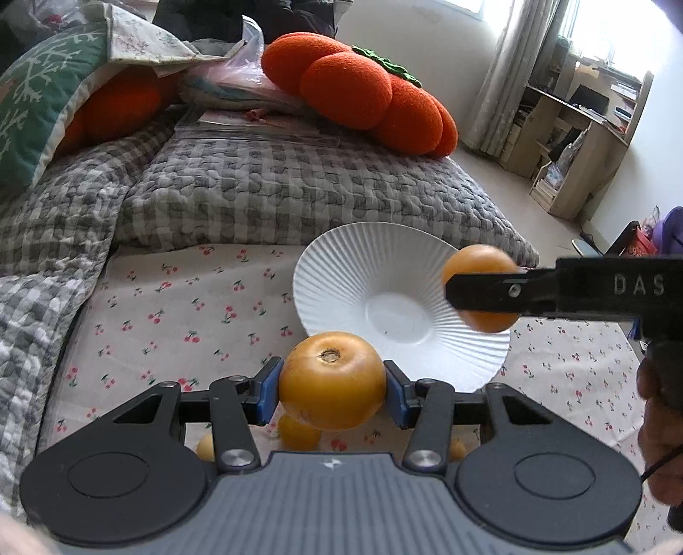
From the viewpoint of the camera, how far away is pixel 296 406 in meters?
0.124

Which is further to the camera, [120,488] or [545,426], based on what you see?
[545,426]

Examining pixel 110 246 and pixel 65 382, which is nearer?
pixel 65 382

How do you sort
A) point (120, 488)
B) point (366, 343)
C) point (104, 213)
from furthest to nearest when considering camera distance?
1. point (104, 213)
2. point (366, 343)
3. point (120, 488)

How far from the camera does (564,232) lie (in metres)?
1.482

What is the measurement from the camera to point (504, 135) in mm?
1861

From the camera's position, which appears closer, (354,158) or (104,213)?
(104,213)

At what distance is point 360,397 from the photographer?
4.76 inches

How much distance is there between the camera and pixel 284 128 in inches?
16.65

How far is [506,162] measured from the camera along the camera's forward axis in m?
1.951

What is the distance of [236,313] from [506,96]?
7.707 ft

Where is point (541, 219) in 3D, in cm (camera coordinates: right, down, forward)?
(121.9, -42.4, 152.2)

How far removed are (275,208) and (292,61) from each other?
24.1 cm

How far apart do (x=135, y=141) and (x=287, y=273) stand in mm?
340

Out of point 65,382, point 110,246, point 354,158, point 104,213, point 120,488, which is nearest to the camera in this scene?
point 120,488

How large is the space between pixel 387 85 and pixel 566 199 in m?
1.832

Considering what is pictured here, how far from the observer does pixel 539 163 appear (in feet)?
6.163

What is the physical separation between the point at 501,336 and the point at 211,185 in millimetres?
333

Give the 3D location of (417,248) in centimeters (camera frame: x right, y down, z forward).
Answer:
(9.6, -4.9, 34.6)

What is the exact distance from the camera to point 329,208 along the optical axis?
1.147 feet

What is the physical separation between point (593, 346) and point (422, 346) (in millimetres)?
312

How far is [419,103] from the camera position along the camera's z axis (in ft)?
1.280

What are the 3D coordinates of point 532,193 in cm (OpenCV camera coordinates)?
(133.0, -65.4, 173.5)
